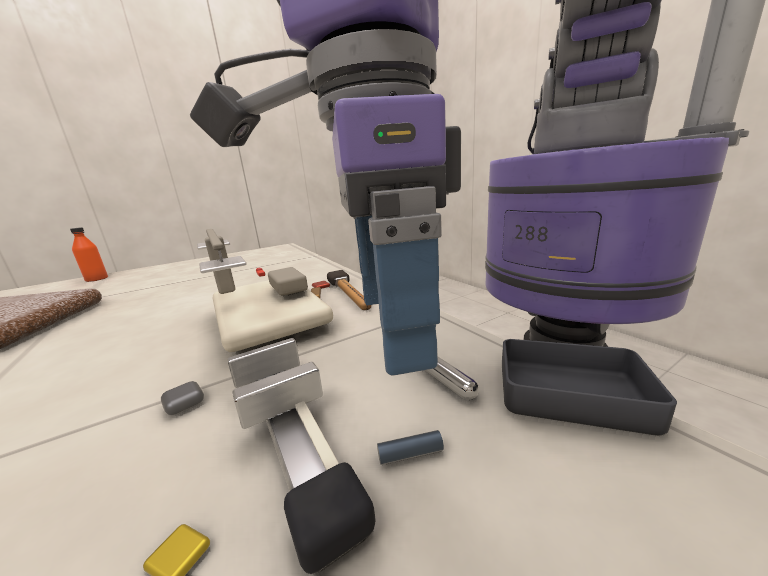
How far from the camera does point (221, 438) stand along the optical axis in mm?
291

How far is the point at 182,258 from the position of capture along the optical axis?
2.389m

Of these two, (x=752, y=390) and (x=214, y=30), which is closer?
(x=752, y=390)

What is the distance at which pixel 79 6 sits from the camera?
1.810 metres

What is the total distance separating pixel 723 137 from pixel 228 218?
2730 millimetres

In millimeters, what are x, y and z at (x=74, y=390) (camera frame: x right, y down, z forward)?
(-393, 130, 385)

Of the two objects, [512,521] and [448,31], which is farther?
[448,31]

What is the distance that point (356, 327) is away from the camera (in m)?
0.494

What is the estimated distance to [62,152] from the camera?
6.295 ft

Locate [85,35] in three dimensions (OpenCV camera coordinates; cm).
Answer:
(-182.1, -154.0, 185.0)

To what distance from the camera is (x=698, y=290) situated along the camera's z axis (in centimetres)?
148.6

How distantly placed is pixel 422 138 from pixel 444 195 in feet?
0.091

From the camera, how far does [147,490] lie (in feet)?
0.802

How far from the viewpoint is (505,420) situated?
286 mm

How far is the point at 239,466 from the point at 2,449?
0.836ft

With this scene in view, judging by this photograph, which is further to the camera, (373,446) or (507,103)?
(507,103)

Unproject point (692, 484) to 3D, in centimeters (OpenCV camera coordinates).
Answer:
(22.0, 14.0, 21.7)

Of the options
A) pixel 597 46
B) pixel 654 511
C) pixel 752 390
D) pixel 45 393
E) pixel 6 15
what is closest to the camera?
pixel 654 511

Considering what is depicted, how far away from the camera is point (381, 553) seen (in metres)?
0.191

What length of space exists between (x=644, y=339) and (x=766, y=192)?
84.4cm

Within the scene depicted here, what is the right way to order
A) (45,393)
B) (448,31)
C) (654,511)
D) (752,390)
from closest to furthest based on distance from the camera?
(654,511) → (45,393) → (752,390) → (448,31)

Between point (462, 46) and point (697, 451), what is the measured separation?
2.858m
